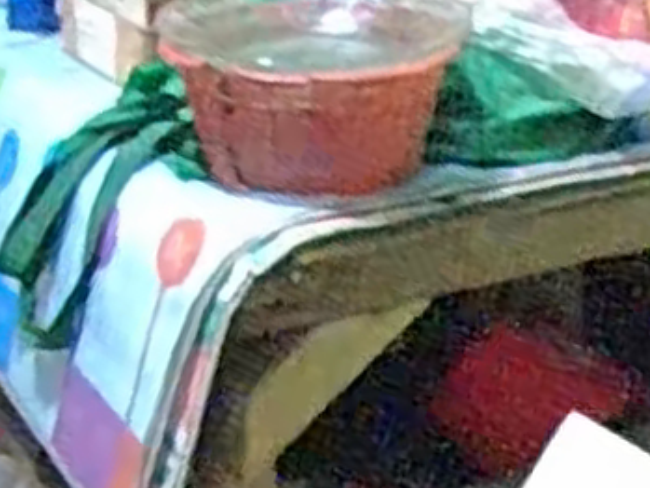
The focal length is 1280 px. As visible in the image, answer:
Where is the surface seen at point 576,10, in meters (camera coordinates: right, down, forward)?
(0.236, -0.219, 1.186)

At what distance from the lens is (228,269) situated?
0.793m

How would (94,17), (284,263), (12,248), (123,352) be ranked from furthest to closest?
(94,17)
(12,248)
(123,352)
(284,263)

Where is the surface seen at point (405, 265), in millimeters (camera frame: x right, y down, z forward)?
(52, 14, 835)

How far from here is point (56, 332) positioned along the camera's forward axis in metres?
0.929

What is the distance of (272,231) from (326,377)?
4.39 inches

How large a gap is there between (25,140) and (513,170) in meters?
0.398

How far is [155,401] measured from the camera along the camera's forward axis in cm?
83.3

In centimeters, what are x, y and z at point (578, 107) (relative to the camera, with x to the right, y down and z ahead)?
(18.3, -9.9, 91.5)

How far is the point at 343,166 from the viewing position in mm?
842

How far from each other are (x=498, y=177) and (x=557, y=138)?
0.080 meters

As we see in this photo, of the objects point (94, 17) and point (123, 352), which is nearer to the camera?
point (123, 352)

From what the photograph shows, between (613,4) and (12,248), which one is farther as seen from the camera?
(613,4)

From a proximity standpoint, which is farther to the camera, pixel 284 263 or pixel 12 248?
pixel 12 248

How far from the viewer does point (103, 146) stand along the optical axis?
36.22 inches

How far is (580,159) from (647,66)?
86mm

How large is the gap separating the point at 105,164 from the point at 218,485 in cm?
23.8

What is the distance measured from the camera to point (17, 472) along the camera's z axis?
1151mm

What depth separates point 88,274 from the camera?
0.904 metres

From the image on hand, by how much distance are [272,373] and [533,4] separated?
33.1cm

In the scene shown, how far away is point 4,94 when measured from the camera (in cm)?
109.3

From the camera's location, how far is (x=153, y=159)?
0.904 meters

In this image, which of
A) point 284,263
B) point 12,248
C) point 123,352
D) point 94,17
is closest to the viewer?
point 284,263
